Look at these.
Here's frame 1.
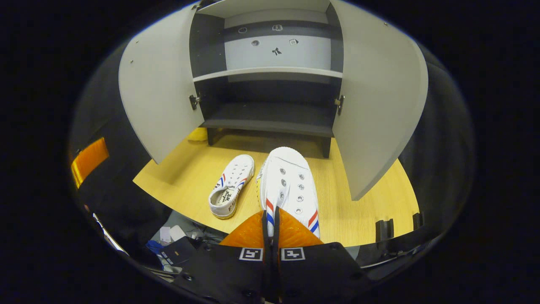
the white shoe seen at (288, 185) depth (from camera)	16.4cm.
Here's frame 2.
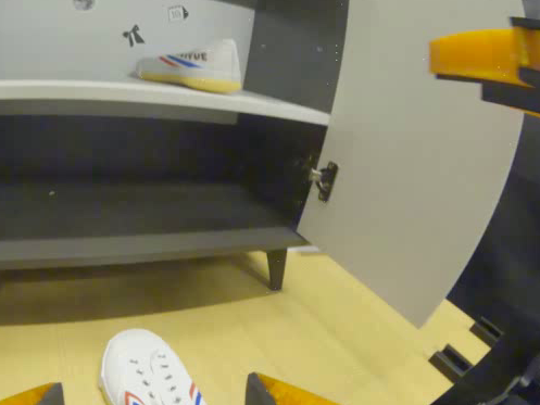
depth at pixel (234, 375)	37.5cm.
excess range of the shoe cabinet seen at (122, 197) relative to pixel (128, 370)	19.4cm.
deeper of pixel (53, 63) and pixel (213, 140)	Pixel (213, 140).
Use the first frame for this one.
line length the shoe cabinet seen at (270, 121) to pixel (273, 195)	34.0cm.
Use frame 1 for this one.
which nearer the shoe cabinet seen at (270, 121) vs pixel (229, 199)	Pixel (229, 199).
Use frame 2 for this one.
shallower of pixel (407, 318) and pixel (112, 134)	Pixel (407, 318).
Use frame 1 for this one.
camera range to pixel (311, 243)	7.5cm.
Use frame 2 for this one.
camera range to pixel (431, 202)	37.2cm.
